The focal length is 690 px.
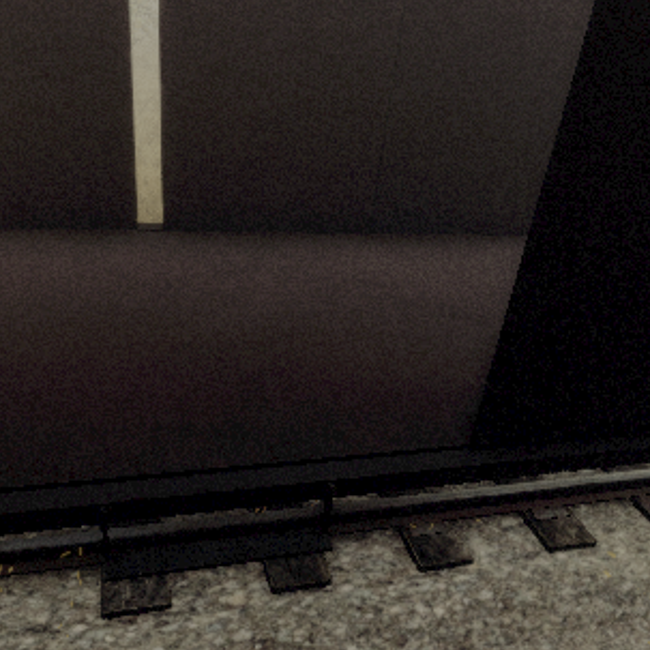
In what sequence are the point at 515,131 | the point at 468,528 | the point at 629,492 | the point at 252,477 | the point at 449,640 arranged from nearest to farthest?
the point at 252,477
the point at 449,640
the point at 468,528
the point at 629,492
the point at 515,131

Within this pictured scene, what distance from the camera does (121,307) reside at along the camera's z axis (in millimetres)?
4742

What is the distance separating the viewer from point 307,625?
13.3 feet

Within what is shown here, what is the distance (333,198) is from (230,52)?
149 centimetres

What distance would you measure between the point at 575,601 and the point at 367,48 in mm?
4614

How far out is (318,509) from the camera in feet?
15.2

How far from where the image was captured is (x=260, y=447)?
11.5 ft

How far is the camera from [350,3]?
580 centimetres

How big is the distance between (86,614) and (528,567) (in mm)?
2967

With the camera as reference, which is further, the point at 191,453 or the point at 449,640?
the point at 449,640

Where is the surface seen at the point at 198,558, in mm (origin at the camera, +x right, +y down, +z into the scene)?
(-612, 1139, 3195)

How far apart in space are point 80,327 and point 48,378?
64 cm

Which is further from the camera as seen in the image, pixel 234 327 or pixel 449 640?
pixel 234 327

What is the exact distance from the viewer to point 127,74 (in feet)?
18.2

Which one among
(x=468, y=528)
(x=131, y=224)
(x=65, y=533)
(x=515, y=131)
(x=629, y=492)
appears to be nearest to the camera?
(x=65, y=533)

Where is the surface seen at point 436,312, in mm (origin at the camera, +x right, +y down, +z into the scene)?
(850, -65, 5283)

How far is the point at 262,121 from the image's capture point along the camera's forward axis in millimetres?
6005

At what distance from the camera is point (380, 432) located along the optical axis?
376cm

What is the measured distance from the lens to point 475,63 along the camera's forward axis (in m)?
6.27

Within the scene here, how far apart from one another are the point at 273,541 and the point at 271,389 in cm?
98

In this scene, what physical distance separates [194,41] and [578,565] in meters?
4.86

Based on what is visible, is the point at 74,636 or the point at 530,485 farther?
the point at 530,485

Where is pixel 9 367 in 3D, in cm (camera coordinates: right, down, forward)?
(-179, 27, 392)
